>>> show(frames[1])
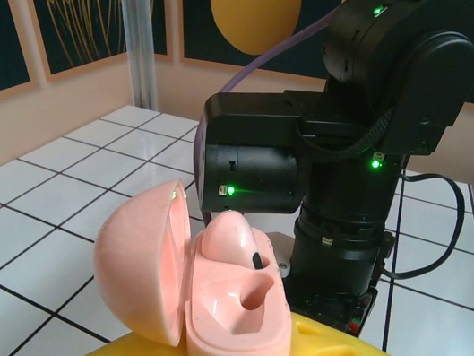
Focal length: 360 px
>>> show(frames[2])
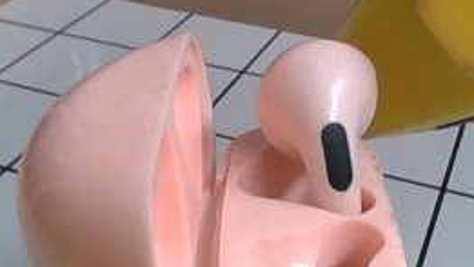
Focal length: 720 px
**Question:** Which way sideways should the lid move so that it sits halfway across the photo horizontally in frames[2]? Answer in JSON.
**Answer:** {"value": "right"}

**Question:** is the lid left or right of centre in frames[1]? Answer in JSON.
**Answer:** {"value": "left"}

